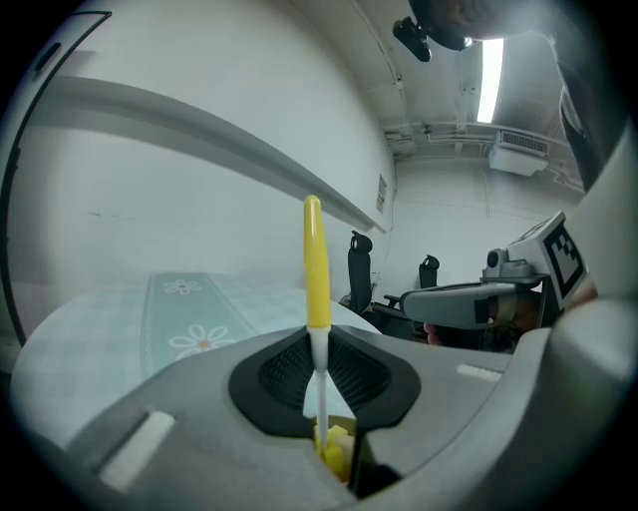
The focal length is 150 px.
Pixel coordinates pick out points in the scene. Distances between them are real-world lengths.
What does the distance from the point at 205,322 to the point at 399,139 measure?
3295 mm

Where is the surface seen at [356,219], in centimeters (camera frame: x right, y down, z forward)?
(51.8, -46.8, 203.6)

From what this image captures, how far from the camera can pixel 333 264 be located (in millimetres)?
1773

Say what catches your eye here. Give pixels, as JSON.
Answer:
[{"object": "brush", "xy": [316, 264]}]

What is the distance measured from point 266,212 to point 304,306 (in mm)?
688

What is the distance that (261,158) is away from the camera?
84.4 cm

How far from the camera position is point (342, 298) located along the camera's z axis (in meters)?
2.119

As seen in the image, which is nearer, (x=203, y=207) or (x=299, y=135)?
(x=203, y=207)

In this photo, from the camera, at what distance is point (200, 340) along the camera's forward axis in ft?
0.884

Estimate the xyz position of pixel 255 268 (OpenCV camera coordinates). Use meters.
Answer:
(-0.431, 0.111, 0.973)

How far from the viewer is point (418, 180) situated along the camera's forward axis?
2.475 m

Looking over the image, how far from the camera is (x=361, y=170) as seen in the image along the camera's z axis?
1596 mm

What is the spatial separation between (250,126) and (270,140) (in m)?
0.136

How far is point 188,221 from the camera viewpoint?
60.9cm

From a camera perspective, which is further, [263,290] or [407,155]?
[407,155]

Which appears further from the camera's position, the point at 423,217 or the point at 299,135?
the point at 423,217

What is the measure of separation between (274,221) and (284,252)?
0.256 metres

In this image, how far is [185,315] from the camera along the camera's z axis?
1.081ft
